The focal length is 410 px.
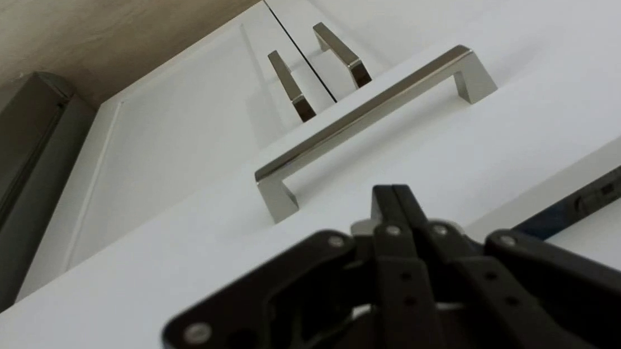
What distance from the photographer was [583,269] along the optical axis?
0.349 ft

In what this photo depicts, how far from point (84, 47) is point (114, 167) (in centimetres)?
46.2

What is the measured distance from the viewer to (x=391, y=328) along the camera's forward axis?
7.8cm

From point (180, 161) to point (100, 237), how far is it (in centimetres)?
12.0

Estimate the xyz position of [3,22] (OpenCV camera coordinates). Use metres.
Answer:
(-0.619, -0.306, 0.831)

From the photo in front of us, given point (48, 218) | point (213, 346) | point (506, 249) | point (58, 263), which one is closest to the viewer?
point (213, 346)

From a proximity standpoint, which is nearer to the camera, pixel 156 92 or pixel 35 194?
pixel 35 194

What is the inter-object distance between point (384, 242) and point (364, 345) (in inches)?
1.58

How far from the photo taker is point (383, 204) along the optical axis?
0.149 m

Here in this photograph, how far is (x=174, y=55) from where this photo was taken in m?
0.947

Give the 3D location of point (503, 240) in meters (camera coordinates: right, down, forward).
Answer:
(0.057, 0.019, 0.120)

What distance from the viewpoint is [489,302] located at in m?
0.088

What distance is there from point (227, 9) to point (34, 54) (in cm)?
41.8

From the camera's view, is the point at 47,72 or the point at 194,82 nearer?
the point at 194,82

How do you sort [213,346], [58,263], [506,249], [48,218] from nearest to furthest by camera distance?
[213,346], [506,249], [58,263], [48,218]

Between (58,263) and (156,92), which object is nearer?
(58,263)

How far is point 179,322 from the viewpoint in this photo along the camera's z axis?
0.090 metres

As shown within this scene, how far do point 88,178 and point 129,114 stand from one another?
0.180 m

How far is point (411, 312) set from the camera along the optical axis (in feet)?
0.277

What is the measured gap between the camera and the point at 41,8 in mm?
832

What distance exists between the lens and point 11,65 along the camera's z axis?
2.875 ft

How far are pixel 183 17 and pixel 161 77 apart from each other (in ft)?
0.611

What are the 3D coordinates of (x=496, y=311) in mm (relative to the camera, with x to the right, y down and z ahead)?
(39, 29, 85)
